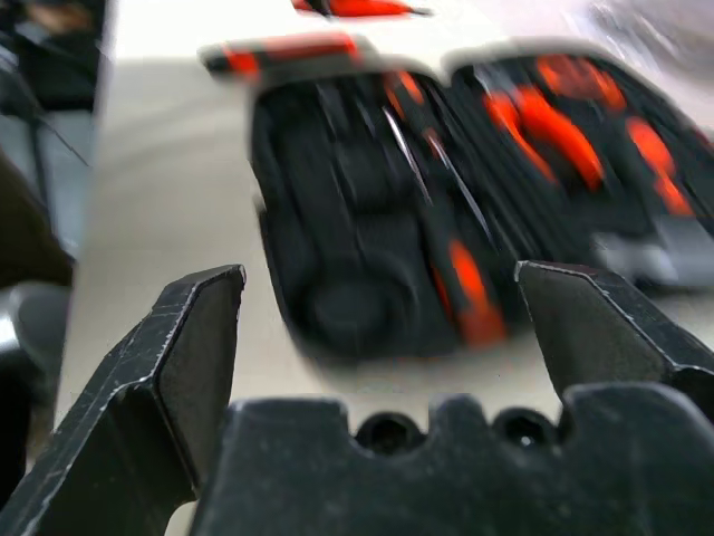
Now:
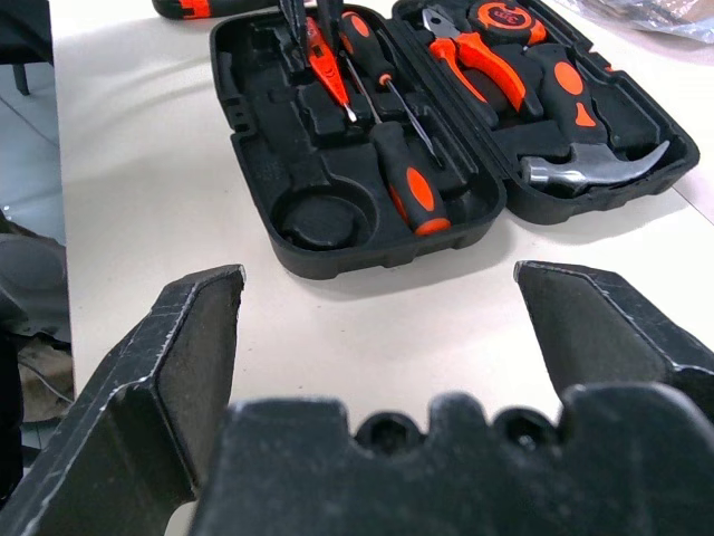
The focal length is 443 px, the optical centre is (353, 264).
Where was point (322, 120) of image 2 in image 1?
[361, 186]
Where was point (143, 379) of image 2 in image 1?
on the gripper
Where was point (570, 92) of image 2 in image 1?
[651, 158]
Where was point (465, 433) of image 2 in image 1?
on the gripper
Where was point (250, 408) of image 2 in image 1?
on the gripper
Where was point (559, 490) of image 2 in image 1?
on the gripper
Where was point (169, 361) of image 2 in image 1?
on the gripper
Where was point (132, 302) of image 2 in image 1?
hidden
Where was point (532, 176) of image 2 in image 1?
[606, 259]
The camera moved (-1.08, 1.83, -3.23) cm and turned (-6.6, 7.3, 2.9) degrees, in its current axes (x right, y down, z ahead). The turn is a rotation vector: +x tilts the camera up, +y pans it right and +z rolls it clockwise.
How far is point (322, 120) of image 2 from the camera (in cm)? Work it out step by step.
Same point in image 1: (361, 186)
Lens distortion: small
Corrected for the turn = (361, 186) rotated by (6.6, -7.3, -2.9) degrees = (298, 132)
Disparity in x = 298 − 322 = -24 px
Pixels from centre = 298 − 353 = -55 px
Depth = (focal length × move right − pixels from centre × move ahead) / disparity = (443 × (-1.08) − (-55) × (-3.23)) / (-24) = (-478.44 − 177.65) / (-24) = -656.09 / (-24) = 27.3 cm
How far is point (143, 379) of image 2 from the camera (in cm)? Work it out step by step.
Same point in image 1: it moves with the camera, so can't triangulate
Estimated depth ≈ 5.6 cm
